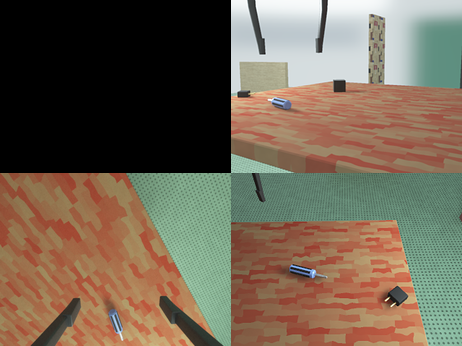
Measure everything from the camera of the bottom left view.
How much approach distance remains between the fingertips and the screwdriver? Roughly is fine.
Around 5 in to go.
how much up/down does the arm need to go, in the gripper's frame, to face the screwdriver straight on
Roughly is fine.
About 6 in down.
